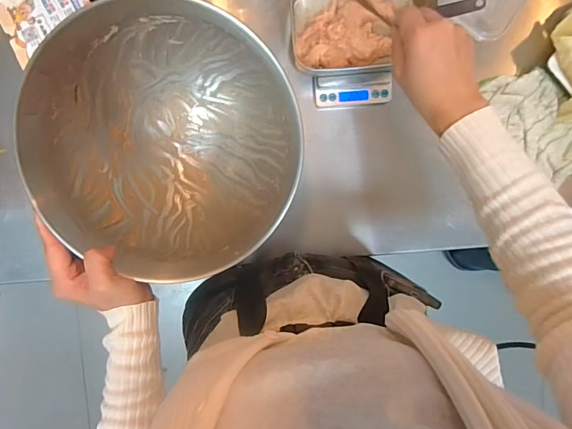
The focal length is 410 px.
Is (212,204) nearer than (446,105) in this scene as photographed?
No

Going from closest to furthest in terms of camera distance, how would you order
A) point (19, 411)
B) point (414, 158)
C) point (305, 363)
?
point (305, 363) < point (414, 158) < point (19, 411)

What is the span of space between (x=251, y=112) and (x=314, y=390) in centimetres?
36.3

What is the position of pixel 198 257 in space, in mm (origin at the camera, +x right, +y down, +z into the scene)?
(-101, 49, 463)

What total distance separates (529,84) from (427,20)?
0.292 metres

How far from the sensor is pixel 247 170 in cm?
55.6

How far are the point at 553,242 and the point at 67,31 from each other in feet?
1.442

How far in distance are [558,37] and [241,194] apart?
46.3 centimetres

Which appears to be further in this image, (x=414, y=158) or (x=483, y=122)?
(x=414, y=158)

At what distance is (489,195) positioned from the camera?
393 millimetres

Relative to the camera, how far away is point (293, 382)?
286 mm

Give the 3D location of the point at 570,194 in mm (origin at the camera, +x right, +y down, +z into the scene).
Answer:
(412, -27, 651)

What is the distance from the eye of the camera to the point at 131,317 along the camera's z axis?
14.84 inches

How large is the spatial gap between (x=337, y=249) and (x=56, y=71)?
0.455 meters

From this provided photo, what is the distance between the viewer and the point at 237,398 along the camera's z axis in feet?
0.916

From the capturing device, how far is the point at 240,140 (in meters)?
0.562

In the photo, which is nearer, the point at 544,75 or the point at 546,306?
the point at 546,306

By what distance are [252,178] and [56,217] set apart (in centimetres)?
25.0

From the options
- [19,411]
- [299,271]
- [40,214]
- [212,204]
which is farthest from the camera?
[19,411]

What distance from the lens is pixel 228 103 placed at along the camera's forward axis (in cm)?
54.7

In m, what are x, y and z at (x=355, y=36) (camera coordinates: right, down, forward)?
(0.087, -0.229, 0.556)

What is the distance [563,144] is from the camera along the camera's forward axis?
24.70 inches

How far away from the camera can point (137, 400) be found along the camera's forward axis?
37.8 cm
